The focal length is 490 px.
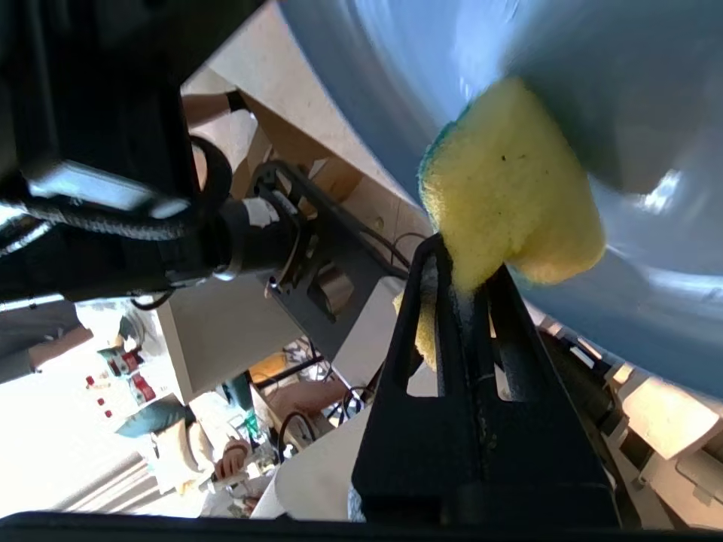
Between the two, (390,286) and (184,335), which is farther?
(184,335)

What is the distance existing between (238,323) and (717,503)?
1459mm

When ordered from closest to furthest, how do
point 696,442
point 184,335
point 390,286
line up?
point 390,286 → point 696,442 → point 184,335

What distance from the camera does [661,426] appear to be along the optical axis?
1037mm

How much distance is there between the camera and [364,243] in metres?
0.51

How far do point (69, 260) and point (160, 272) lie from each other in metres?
0.07

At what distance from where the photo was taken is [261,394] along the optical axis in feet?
6.92

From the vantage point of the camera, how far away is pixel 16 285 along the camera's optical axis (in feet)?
1.19

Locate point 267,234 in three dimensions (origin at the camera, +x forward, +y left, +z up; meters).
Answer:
(0.527, 0.098, 0.039)

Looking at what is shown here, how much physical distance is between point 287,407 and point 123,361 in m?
0.67

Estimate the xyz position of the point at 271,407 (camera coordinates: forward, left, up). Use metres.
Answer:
(2.068, 0.369, -0.568)

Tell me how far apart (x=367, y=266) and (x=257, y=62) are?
229mm

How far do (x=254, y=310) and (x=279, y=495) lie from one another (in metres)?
1.53

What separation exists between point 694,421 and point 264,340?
136.7 centimetres

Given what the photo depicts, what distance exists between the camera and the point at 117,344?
181.7 centimetres

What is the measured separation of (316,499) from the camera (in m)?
0.27

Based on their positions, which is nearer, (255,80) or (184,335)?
(255,80)

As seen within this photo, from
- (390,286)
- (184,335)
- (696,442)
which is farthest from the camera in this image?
(184,335)

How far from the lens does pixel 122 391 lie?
178.3 centimetres

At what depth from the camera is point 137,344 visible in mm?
1738

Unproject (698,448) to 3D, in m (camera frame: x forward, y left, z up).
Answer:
(1.042, -0.778, -0.411)

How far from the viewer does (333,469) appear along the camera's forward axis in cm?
28.6
